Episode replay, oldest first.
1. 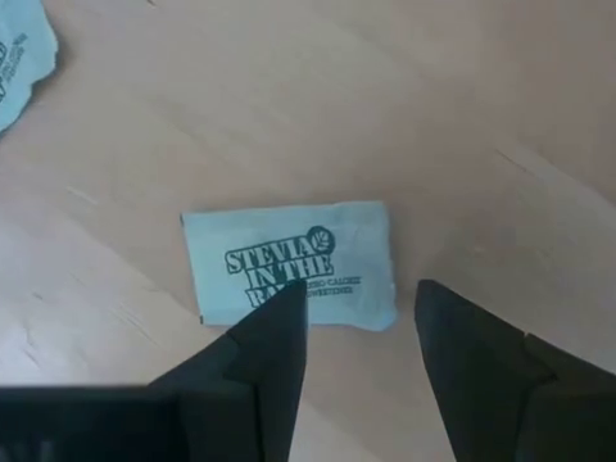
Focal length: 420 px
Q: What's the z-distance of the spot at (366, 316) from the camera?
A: 10.9 centimeters
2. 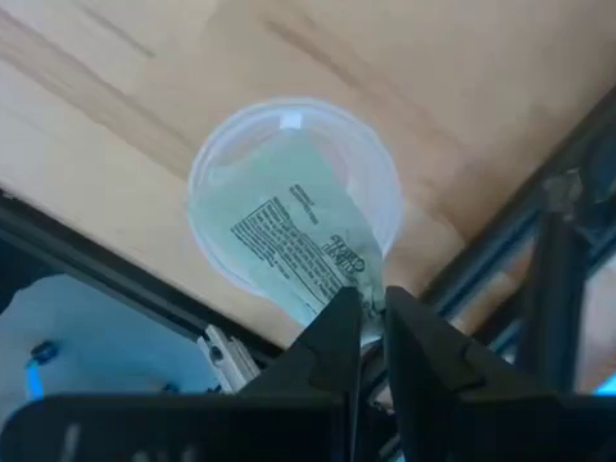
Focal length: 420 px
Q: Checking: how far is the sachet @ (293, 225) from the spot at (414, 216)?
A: 18.4 centimeters
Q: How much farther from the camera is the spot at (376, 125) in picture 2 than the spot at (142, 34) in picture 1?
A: 12.4 centimeters
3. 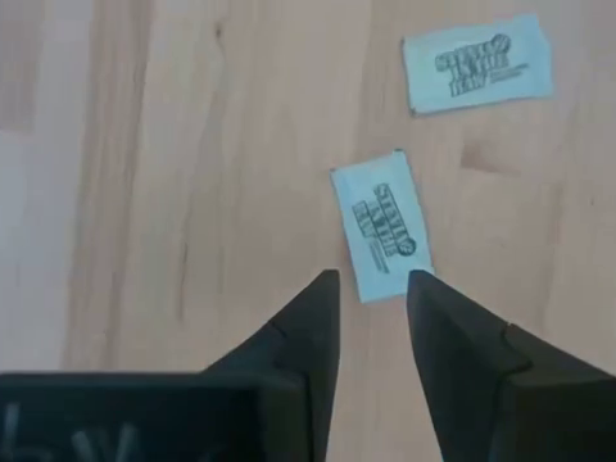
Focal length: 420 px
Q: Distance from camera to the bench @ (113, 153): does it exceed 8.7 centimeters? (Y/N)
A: Y
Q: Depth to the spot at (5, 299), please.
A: 18.2 centimeters
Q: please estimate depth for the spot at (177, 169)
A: 17.8 centimeters
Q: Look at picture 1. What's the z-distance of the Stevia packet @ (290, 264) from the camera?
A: 11.3 centimeters
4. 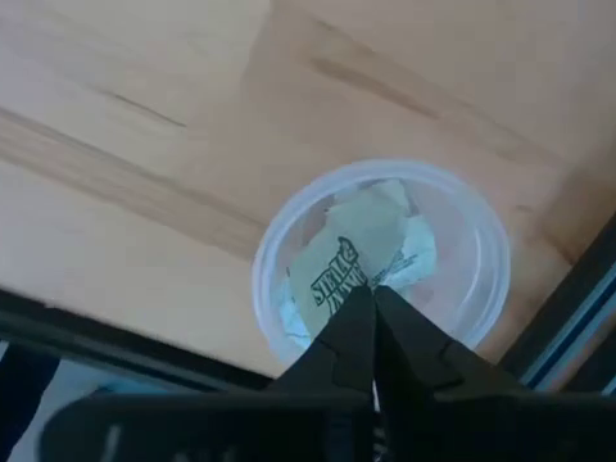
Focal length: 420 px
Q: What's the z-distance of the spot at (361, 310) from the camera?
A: 8.5 centimeters
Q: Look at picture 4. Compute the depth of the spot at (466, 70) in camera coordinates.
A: 18.2 centimeters
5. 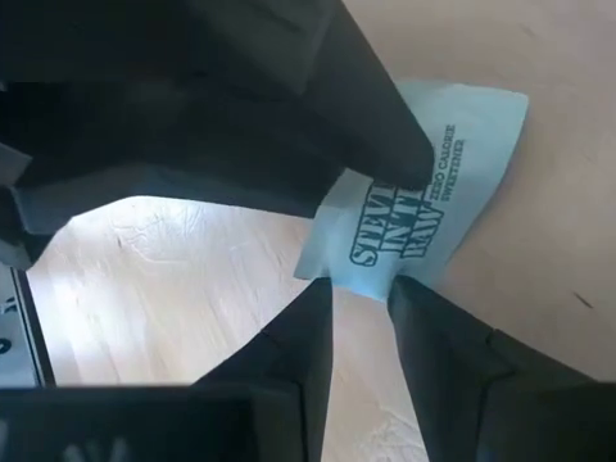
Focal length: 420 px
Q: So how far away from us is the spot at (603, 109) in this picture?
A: 7.4 centimeters
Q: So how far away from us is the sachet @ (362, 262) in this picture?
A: 10.1 centimeters
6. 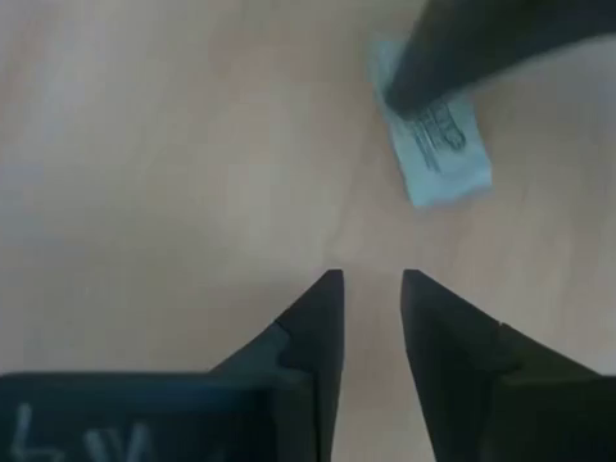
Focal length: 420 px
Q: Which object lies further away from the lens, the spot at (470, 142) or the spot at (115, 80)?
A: the spot at (470, 142)
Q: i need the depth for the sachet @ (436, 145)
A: 15.1 centimeters
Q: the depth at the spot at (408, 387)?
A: 13.5 centimeters
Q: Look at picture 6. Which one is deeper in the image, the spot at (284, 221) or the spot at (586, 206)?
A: the spot at (586, 206)
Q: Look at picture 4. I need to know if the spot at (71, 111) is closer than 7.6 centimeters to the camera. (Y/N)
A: N
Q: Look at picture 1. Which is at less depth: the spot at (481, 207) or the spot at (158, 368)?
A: the spot at (481, 207)
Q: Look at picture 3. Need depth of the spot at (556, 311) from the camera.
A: 17.4 centimeters
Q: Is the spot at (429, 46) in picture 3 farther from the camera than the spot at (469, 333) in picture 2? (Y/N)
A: N
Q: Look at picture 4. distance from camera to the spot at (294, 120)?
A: 19.0 centimeters
